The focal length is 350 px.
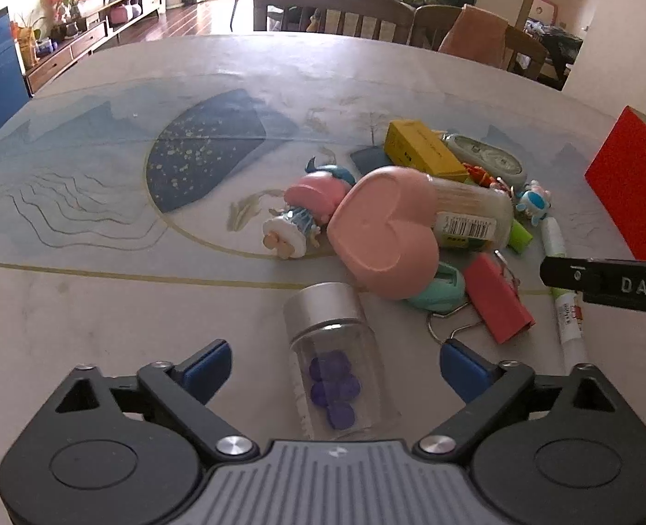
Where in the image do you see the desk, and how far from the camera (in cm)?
(86,285), 18.2 cm

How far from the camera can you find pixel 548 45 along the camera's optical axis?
2255 mm

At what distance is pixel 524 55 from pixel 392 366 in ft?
3.65

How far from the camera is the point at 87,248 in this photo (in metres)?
0.20

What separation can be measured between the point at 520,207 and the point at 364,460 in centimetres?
25.0

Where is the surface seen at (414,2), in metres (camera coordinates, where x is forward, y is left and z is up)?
(1.407, -0.471, 1.379)

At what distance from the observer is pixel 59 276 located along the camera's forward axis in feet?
0.60

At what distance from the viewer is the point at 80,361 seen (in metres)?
0.15

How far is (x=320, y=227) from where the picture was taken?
0.716ft

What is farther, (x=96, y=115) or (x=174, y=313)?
(x=96, y=115)

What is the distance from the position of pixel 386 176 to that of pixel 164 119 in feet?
0.79

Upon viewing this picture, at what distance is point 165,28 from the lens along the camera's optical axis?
2.74 metres

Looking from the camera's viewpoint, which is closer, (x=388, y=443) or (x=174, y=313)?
(x=388, y=443)

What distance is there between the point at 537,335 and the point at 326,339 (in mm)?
143

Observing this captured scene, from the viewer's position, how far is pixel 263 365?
0.550 ft

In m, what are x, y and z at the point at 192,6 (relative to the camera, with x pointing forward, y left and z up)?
(3.323, 1.723, 3.278)

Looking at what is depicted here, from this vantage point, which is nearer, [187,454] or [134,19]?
[187,454]

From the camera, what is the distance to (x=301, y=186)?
207 millimetres
